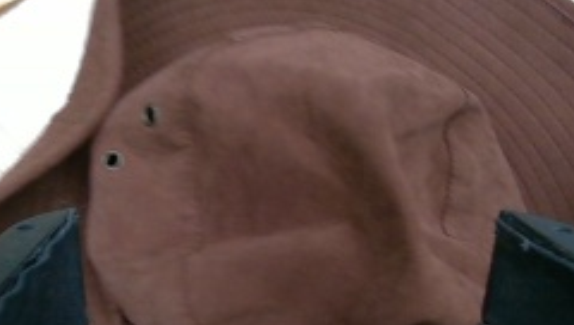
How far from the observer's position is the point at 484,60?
282 millimetres

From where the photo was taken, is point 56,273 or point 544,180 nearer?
point 56,273

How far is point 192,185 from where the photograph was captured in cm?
18.2

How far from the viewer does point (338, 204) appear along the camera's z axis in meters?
0.16

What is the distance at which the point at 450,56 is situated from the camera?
0.28 metres

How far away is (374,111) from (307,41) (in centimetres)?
4.0

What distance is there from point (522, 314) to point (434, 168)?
0.410 ft

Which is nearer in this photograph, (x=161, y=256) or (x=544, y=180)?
(x=161, y=256)

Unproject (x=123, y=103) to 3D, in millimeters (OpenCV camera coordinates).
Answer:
(-61, -22, 191)

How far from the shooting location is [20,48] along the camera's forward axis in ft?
0.87

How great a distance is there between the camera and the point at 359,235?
15.5cm

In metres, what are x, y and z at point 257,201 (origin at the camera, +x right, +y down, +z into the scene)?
(-0.010, 0.013, 0.172)

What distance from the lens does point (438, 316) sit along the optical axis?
0.455 ft

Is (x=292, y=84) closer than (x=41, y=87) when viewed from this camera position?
Yes

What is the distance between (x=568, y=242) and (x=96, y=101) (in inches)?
6.50

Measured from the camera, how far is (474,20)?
0.28 meters

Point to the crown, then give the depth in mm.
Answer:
[307,156], 164 mm

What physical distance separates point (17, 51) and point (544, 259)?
26.6 centimetres
